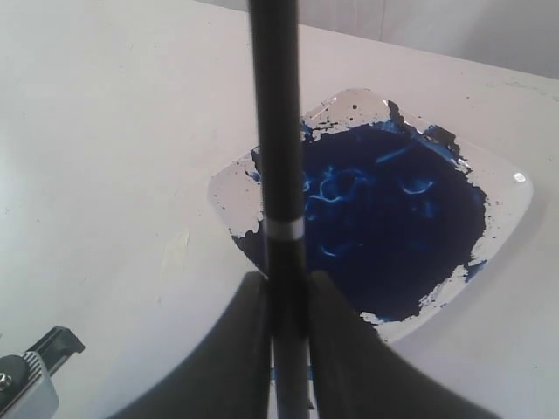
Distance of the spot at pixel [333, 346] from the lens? 0.080 metres
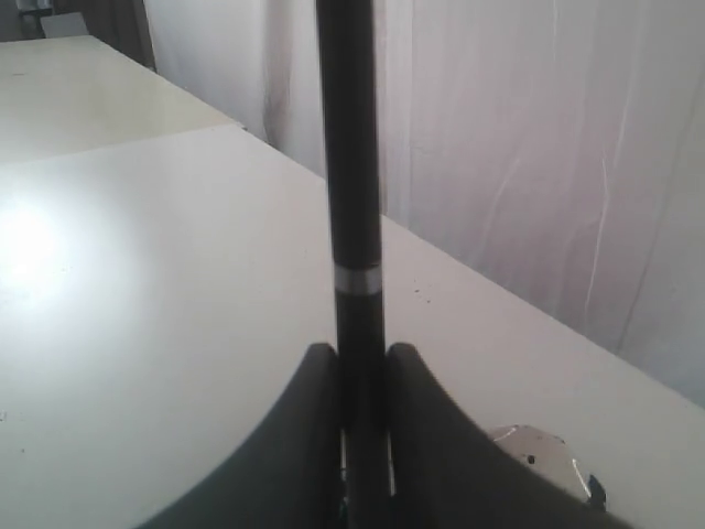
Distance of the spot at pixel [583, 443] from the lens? 0.420 metres
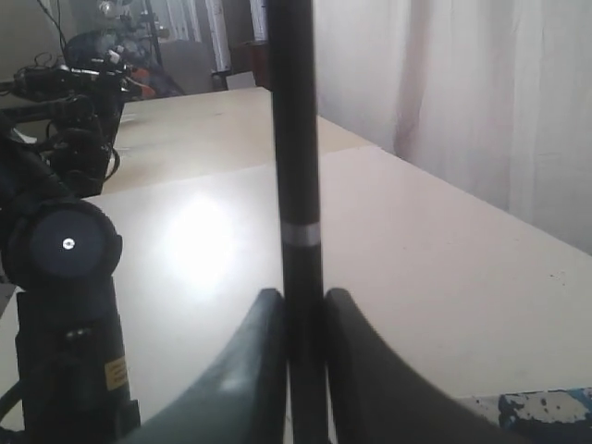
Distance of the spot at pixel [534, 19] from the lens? 0.750 metres
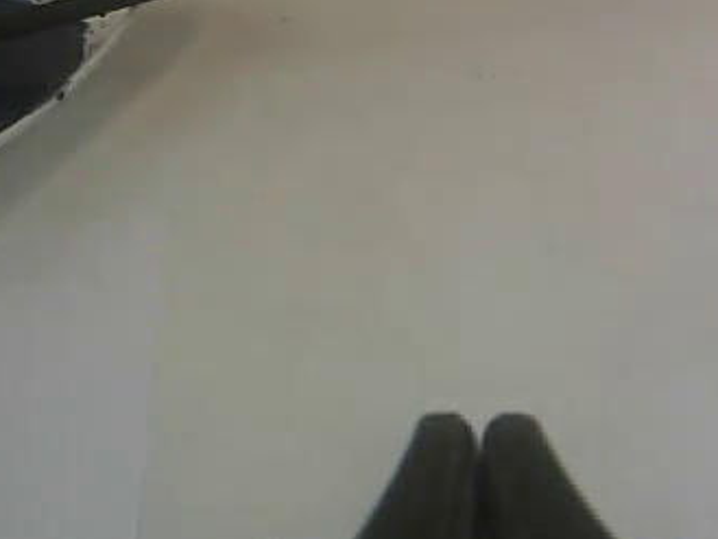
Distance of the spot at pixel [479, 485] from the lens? 0.101 metres
